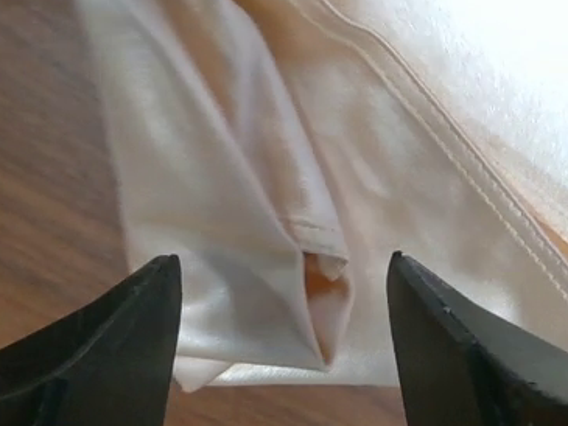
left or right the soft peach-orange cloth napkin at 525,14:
right
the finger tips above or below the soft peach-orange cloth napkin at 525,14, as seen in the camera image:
below
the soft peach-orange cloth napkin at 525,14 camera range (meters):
0.162
